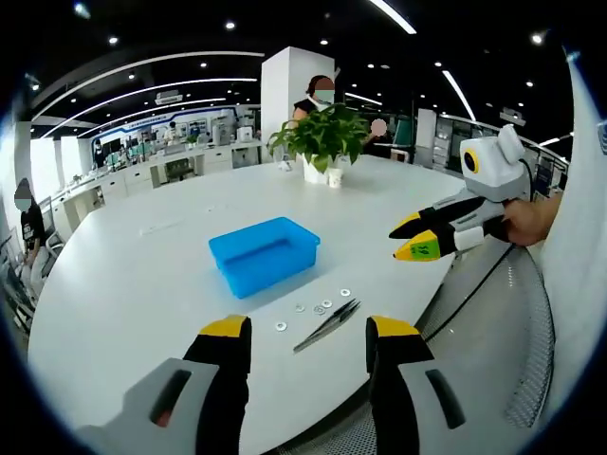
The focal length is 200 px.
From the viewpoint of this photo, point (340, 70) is 126.8 in away.
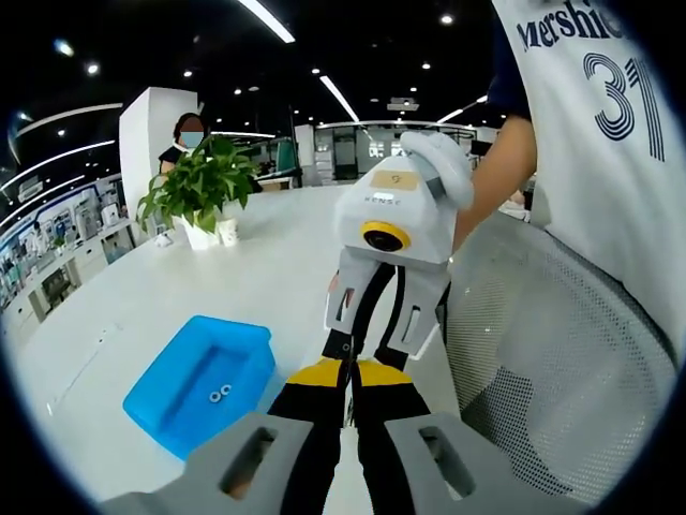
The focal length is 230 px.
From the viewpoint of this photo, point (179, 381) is 7.2 in away.
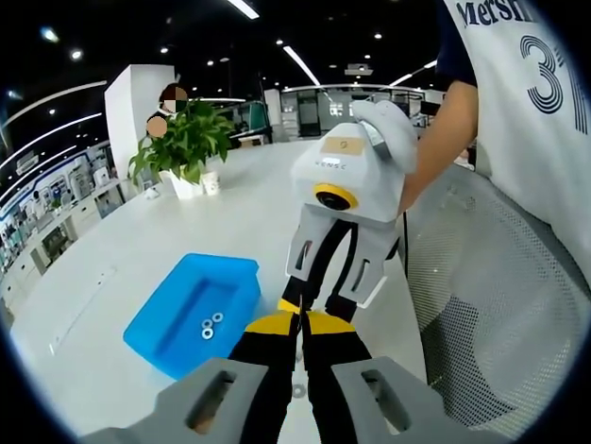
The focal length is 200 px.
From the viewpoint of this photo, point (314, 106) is 184.3 in away.
